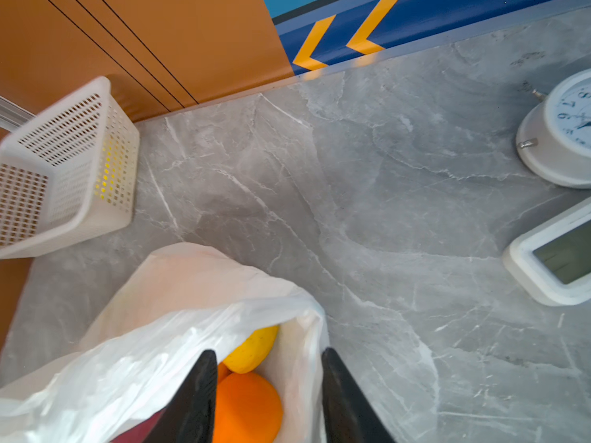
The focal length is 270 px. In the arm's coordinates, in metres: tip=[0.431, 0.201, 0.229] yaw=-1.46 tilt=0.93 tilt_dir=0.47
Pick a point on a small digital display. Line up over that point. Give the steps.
Small digital display: pixel (582, 247)
Where the gripper would land: (356, 336)
Offset right in the picture ≈ 0.178 m
Offset up in the picture ≈ 0.061 m
Picture right, in the arm's axes = (cos(yaw), sin(yaw)) = (cos(-1.46), sin(-1.46)) = (0.111, -0.994)
Picture up, in the arm's axes = (-sin(yaw), cos(yaw)) = (0.994, 0.111)
Move = offset right × picture right + offset up × picture up = 0.178 × (0.111, -0.994) + 0.061 × (0.994, 0.111) = (0.080, -0.170) m
Target = tip + move = (0.431, 0.201) + (0.080, -0.170) = (0.511, 0.031) m
Length of the move = √(0.080² + (-0.170)²) = 0.188 m
Lined up to begin with (within 0.02 m)? 0.188 ≥ 0.02, so no
